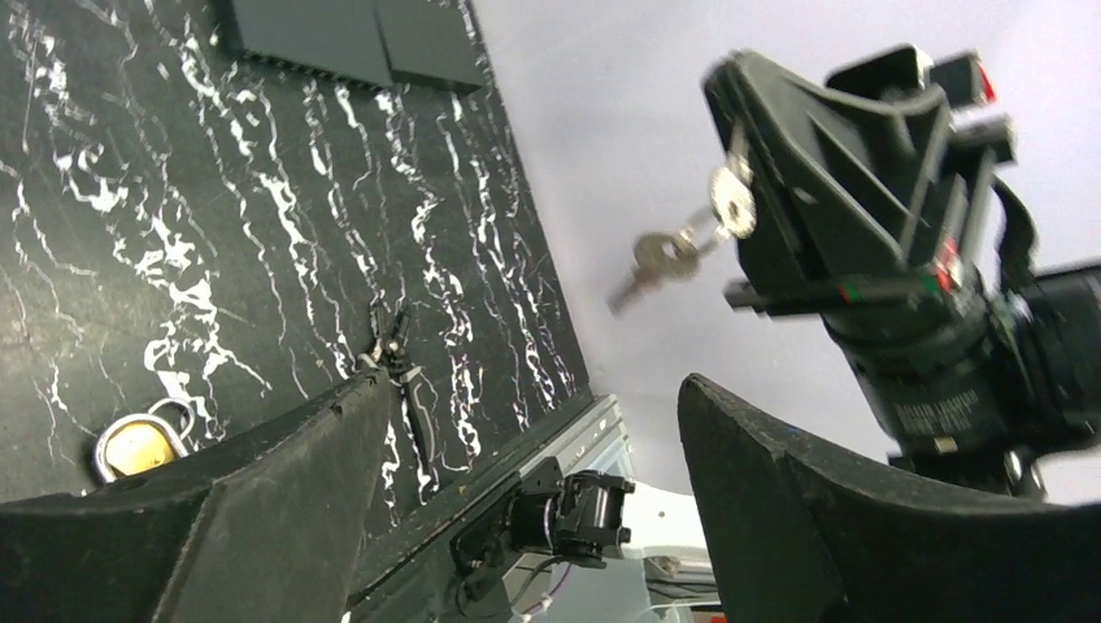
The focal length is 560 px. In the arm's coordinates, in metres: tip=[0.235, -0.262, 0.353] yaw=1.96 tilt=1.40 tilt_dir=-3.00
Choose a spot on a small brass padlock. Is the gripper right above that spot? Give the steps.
Small brass padlock: at (139, 444)
Where the gripper would land: (82, 473)
Gap right in the image ≈ 0.022 m
Gap up in the image ≈ 0.019 m
Image right, in the arm's axes = (cos(yaw), sin(yaw)) = (cos(1.96), sin(1.96)) = (-0.379, 0.925)
Image up, in the arm's axes = (-sin(yaw), cos(yaw)) = (-0.925, -0.379)
Move = gap right × image right + gap up × image up = 0.022 × (-0.379, 0.925) + 0.019 × (-0.925, -0.379) = (-0.026, 0.013) m
New position = tip + move = (0.235, -0.262) + (-0.026, 0.013) = (0.209, -0.249) m
Length of the move = √((-0.026)² + 0.013²) = 0.029 m
Lined up (within 0.02 m)? 0.029 ≥ 0.02, so no
